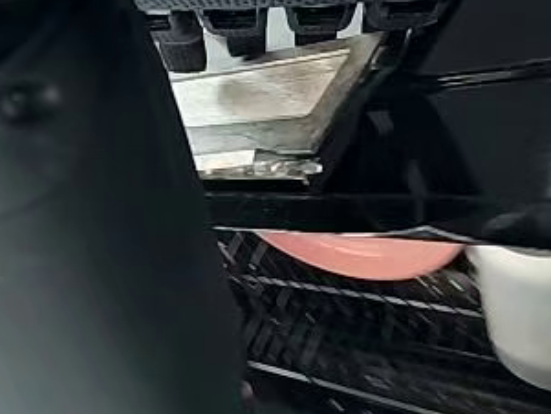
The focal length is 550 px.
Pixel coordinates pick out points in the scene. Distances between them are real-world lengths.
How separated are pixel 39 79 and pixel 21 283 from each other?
0.063 feet

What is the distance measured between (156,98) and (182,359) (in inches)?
1.17

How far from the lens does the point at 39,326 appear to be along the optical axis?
5.5 cm

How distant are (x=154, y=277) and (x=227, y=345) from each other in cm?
1.7

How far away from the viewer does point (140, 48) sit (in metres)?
0.058

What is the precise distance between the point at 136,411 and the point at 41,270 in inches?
0.80

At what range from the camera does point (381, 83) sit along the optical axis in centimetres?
18.7

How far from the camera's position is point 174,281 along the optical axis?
0.063 m

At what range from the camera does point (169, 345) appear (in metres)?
0.063

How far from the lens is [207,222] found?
0.073 metres

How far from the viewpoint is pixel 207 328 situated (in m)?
0.068

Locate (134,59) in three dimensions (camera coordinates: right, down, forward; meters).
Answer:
(-0.015, -0.015, 0.057)

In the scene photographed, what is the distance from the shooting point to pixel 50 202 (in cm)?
5.0

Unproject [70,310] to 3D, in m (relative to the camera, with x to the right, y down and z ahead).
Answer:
(-0.020, 0.010, 0.055)

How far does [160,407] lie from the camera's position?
6.4cm

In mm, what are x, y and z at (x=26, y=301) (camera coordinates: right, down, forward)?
(-24, 9, 54)

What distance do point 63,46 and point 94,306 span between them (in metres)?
0.025

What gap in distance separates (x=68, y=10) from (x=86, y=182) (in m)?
0.016
